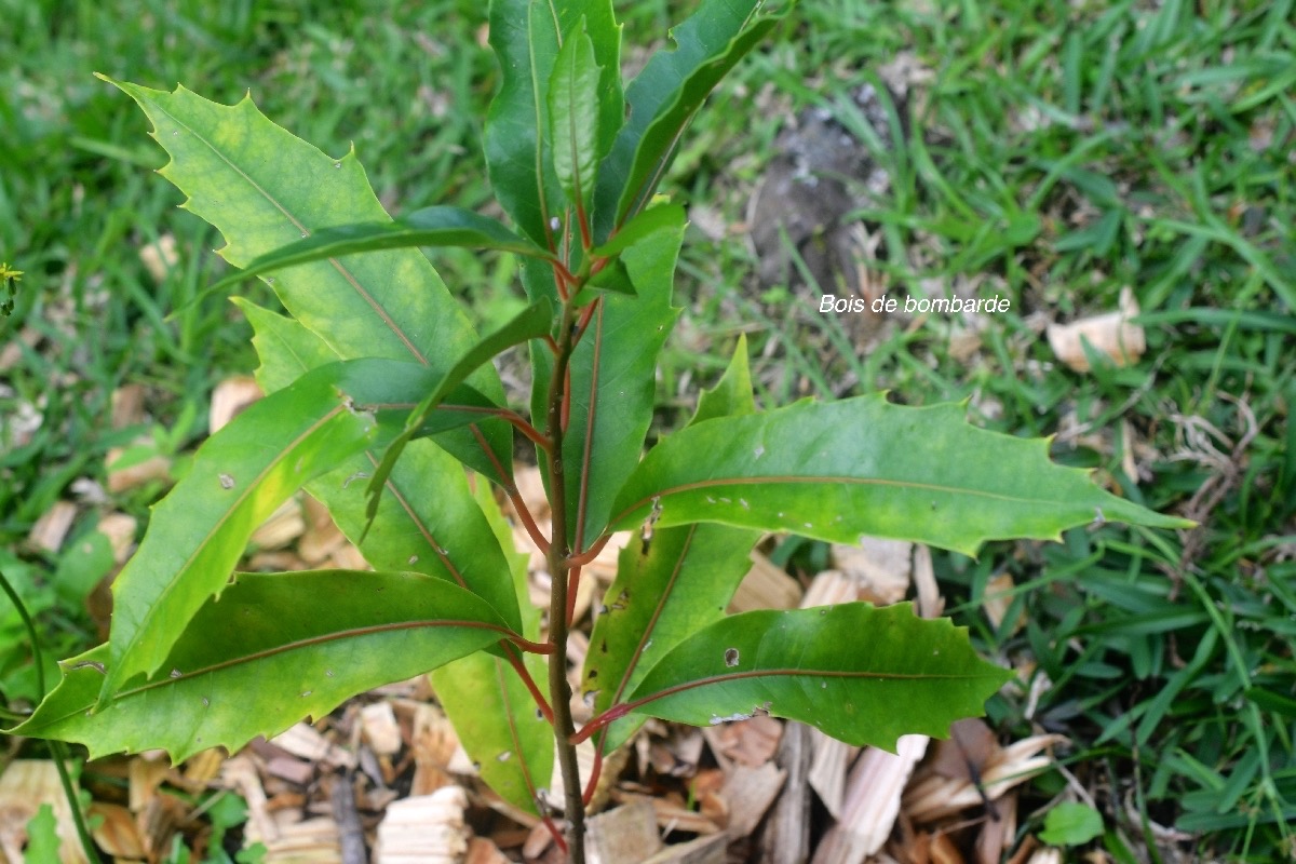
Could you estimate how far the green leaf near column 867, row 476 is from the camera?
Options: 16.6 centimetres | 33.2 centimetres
33.2 centimetres
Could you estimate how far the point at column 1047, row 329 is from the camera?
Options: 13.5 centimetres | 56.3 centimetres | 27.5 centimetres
56.3 centimetres
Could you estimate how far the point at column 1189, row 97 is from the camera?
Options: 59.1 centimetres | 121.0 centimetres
59.1 centimetres
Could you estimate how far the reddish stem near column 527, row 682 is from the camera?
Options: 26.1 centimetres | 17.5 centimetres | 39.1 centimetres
39.1 centimetres
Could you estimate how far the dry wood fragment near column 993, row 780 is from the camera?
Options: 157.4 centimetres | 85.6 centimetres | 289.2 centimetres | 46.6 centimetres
46.6 centimetres
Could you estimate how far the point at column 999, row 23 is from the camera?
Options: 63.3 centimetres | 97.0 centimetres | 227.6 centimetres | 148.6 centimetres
63.3 centimetres
